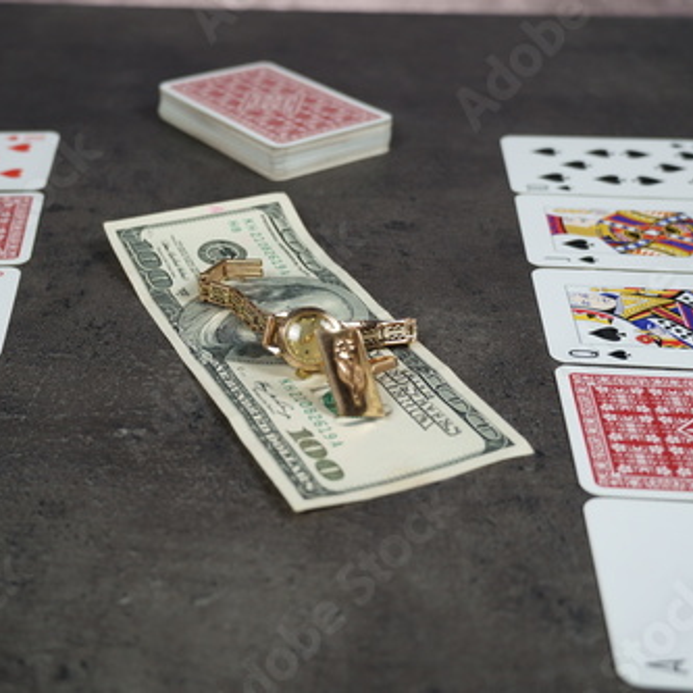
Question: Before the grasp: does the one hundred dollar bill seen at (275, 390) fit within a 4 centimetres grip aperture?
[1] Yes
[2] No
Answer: 2

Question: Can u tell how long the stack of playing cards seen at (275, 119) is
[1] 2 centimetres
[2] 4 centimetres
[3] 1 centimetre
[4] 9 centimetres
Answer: 4

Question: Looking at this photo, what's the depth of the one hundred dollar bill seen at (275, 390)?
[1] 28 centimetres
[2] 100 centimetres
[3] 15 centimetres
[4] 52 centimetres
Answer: 4

